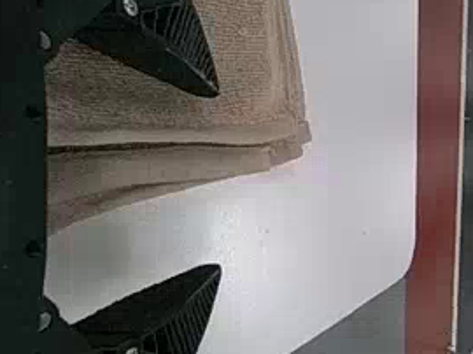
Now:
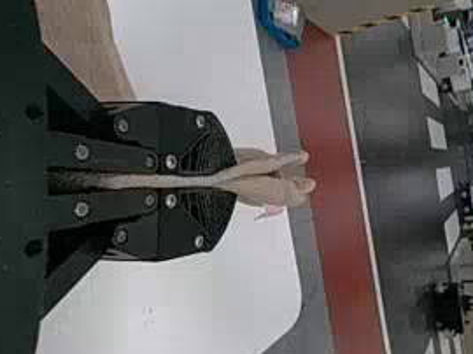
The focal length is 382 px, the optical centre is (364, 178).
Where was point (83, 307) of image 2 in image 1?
[201, 214]
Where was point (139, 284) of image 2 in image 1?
[261, 201]
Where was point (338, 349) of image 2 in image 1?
[408, 300]
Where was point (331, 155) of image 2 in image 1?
[437, 106]
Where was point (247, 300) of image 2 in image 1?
[364, 243]
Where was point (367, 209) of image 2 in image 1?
[461, 169]
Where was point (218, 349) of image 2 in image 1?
[328, 291]
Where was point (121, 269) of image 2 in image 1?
[245, 178]
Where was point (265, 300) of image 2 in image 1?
[381, 247]
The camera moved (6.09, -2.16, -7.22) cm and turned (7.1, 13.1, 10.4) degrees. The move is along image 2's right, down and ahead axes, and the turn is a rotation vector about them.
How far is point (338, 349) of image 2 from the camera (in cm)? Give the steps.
Same point in image 1: (408, 300)
Lens distortion: small
Without the rotation = (408, 300) rotated by (-7.1, -13.1, -10.4) degrees = (347, 351)
Disparity in x = 347 - 338 = 9 px, too small to triangulate
Estimated depth: about 235.6 cm
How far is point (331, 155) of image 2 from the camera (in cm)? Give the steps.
Same point in image 1: (437, 106)
Lens distortion: small
Without the rotation = (437, 106) rotated by (-7.1, -13.1, -10.4) degrees = (339, 151)
Disparity in x = 339 - 331 = 8 px, too small to triangulate
Estimated depth: about 270.2 cm
